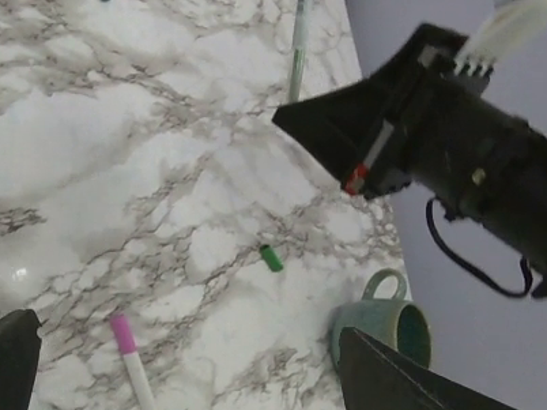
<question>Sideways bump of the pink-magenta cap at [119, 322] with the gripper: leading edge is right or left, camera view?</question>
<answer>Left</answer>
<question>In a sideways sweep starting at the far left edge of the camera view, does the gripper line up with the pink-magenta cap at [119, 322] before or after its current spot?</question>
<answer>Before</answer>
